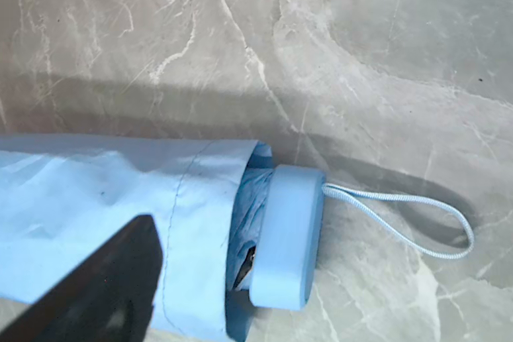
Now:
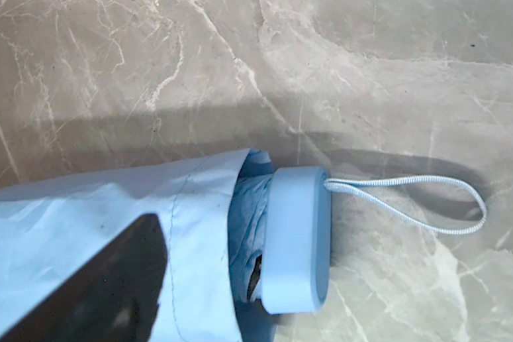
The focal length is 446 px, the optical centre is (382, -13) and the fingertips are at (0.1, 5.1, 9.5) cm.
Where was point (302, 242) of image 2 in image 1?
[297, 241]
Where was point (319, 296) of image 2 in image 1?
[304, 297]
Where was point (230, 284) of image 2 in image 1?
[225, 271]
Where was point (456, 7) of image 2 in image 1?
[469, 40]
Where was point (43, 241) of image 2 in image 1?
[36, 197]
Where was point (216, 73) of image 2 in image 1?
[226, 58]
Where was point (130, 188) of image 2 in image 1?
[135, 160]
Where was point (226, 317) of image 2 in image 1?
[215, 303]
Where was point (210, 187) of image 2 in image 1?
[218, 173]
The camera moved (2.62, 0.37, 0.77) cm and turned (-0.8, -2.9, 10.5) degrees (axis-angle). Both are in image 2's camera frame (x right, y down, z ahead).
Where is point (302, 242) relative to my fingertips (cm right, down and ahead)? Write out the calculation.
In image 1: (297, 241)
Lens distortion: small
With the camera's turn undone = (297, 241) rotated by (0.8, 2.9, -10.5) degrees = (367, 240)
Disparity in x = 367 - 302 = 65 px
Pixels from centre = 367 - 382 = -15 px
Depth = (focal length * move right - pixels from centre * move ahead) / disparity = (446 * 2.62 - (-15) * 0.77) / 65 = (1168.52 - (-11.55)) / 65 = 1180.07 / 65 = 18.2 cm
Right of the camera: about -3.3 cm
Down from the camera: about 9.7 cm
From the fingertips = (right, down, depth) - fingertips = (-3.3, 9.7, 18.2) - (0.1, 5.1, 9.5) = (-3.4, 4.6, 8.7) cm
Between the fingers? no
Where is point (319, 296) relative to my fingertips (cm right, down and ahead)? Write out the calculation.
In image 1: (304, 297)
Lens distortion: small
With the camera's turn undone = (304, 297) rotated by (0.8, 2.9, -10.5) degrees = (384, 293)
Disparity in x = 384 - 319 = 65 px
Pixels from centre = 384 - 382 = 2 px
Depth = (focal length * move right - pixels from centre * move ahead) / disparity = (446 * 2.62 - 2 * 0.77) / 65 = (1168.52 - 1.54) / 65 = 1166.98 / 65 = 18.0 cm
Right of the camera: about -2.5 cm
Down from the camera: about 11.6 cm
From the fingertips = (right, down, depth) - fingertips = (-2.5, 11.6, 18.0) - (0.1, 5.1, 9.5) = (-2.6, 6.5, 8.5) cm
Between the fingers? no
